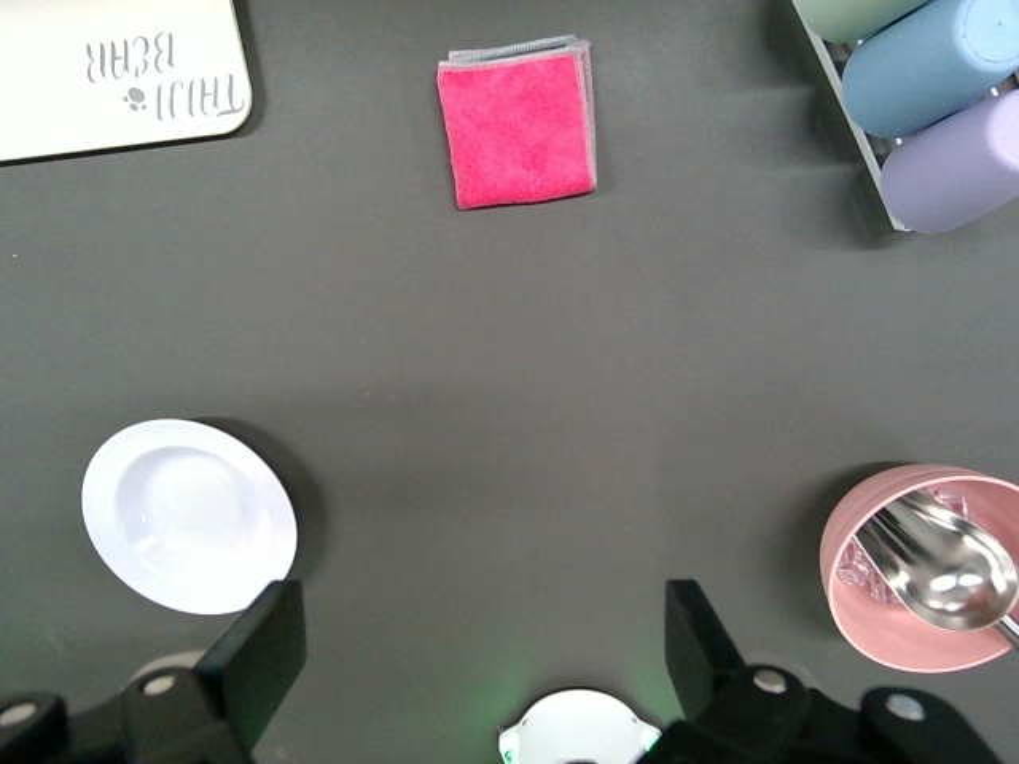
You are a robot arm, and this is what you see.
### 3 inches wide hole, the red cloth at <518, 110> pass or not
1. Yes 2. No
2. No

